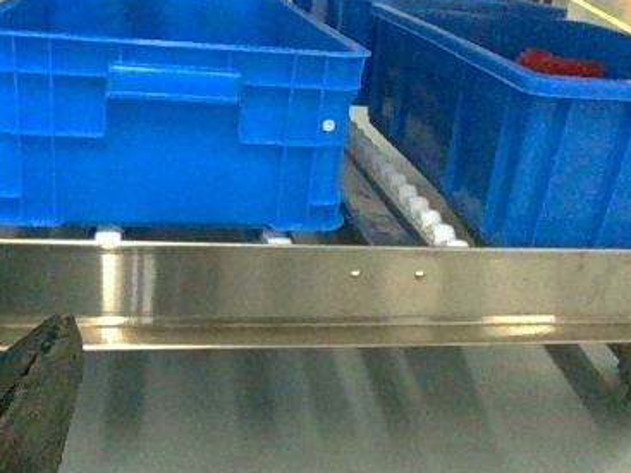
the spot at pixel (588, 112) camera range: 594 millimeters
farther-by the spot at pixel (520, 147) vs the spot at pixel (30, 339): 516 millimeters
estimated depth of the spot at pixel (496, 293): 635 millimeters
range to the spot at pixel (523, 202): 625 millimeters
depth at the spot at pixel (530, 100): 593 millimeters
